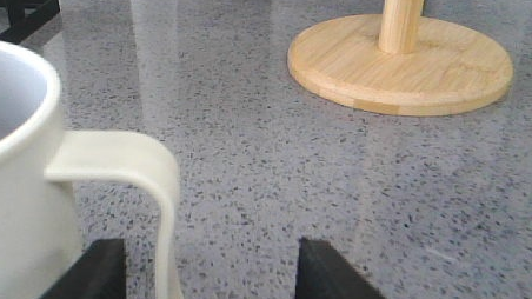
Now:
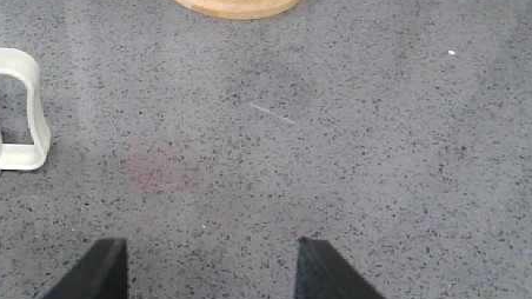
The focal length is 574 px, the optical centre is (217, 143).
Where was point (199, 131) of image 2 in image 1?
[445, 294]
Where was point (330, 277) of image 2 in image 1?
on the gripper
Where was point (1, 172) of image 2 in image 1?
out of view
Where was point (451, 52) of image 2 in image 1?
out of view
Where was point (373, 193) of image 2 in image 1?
out of view
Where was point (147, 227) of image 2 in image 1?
out of view
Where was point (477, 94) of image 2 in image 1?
out of view
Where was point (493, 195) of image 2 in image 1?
out of view
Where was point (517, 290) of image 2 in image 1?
out of view
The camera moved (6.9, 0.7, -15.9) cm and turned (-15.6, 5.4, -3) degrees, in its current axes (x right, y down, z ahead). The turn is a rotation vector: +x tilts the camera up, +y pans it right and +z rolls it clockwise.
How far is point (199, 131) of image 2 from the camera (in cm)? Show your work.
Same point in image 1: (445, 294)
Lens distortion: small
Without the rotation = (445, 294) rotated by (15.6, -5.4, 3) degrees = (374, 142)
Shift in x = 374 - 199 = 175 px
Pixels from centre = 374 - 217 = 157 px
Depth = (focal length · move right - pixels from centre · move ahead) / shift = (574 · 6.9 - 157 · (-15.9)) / 175 = (3960.6 - (-2496.3)) / 175 = 6456.9 / 175 = 36.9 cm
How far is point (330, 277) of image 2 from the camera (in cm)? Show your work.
Same point in image 1: it moves with the camera, so can't triangulate
Depth ≈ 9.7 cm
